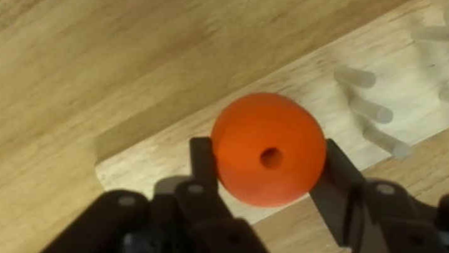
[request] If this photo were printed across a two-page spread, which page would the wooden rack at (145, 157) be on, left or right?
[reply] left
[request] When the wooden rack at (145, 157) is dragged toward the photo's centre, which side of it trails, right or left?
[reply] left
